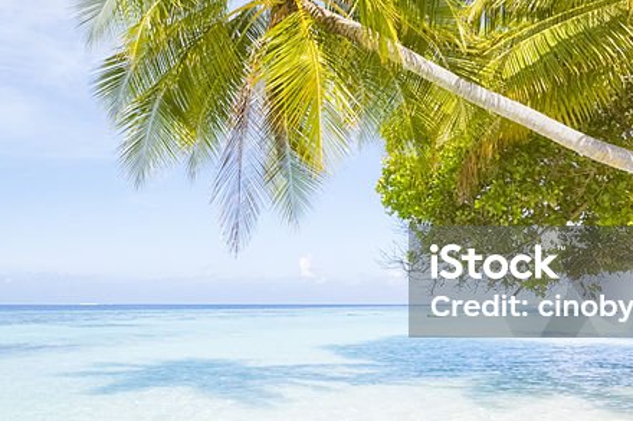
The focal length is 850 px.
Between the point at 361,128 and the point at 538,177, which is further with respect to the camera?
the point at 538,177

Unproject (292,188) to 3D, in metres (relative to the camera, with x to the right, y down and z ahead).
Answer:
(-0.26, -0.24, 8.89)

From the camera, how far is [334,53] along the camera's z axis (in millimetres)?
8174

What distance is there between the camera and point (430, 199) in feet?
41.2

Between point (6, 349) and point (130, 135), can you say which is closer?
point (130, 135)

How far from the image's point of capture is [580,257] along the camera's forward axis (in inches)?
501

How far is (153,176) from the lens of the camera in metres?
8.39

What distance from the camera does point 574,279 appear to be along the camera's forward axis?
514 inches

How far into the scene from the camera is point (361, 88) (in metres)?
8.55

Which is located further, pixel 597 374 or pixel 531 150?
pixel 597 374

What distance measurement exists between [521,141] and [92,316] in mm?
41355

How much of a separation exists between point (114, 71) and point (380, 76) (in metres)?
2.66

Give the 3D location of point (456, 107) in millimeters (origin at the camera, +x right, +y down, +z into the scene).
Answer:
(1416, -1069, 8711)

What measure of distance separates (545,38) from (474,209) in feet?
15.5

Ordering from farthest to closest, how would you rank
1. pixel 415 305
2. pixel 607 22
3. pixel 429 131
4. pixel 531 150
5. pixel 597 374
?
pixel 415 305
pixel 597 374
pixel 531 150
pixel 429 131
pixel 607 22

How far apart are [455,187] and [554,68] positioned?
413 centimetres

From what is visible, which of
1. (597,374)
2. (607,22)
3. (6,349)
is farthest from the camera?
(6,349)

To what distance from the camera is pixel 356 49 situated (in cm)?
816

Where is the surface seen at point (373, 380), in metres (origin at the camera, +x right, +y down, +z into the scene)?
(0.86, 2.62, 13.81)

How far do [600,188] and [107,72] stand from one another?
6899 millimetres

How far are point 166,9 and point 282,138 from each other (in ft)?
6.19

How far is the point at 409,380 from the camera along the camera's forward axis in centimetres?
1365

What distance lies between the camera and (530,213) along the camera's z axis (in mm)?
11961
